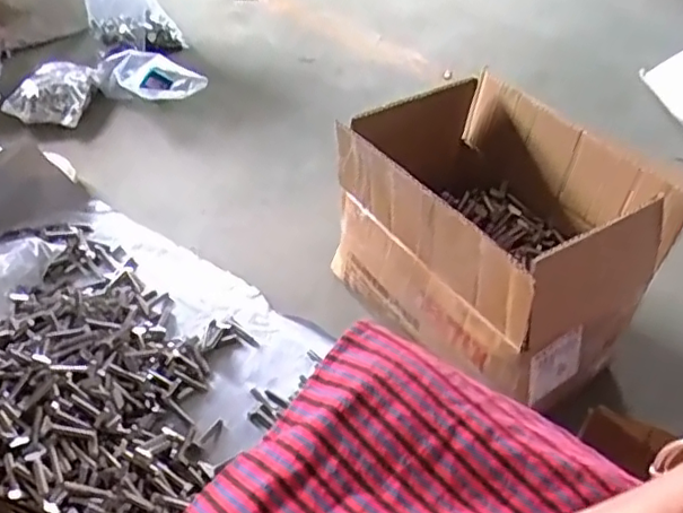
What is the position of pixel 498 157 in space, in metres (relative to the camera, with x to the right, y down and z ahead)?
(0.222, -0.140, 0.943)

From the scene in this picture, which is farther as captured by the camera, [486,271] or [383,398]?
[486,271]

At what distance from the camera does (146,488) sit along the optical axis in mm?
705

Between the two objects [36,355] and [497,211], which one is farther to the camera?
[497,211]

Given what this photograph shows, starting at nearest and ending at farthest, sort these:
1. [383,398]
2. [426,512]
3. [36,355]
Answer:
[426,512] < [383,398] < [36,355]

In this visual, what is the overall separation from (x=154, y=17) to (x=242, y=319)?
84.4 centimetres

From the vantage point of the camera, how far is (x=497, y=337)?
2.308 feet

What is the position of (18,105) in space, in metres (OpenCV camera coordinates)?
(-0.607, -0.283, 1.241)

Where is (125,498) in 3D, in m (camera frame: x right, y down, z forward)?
(-0.218, 0.245, 0.666)

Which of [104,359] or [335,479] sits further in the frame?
[104,359]

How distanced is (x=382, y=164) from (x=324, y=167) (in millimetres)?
434

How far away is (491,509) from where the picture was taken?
342mm

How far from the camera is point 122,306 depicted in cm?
92.0

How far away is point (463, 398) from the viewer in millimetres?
380

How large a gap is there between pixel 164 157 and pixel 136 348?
0.469 meters

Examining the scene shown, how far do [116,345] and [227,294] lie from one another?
0.602ft

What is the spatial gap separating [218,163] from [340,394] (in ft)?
2.862

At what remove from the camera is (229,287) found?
96.3 centimetres

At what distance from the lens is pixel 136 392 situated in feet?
2.621

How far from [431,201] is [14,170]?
2.379ft

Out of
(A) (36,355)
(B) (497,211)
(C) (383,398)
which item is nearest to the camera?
(C) (383,398)

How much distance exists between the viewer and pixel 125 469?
2.293 ft

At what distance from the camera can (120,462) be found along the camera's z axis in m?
0.708
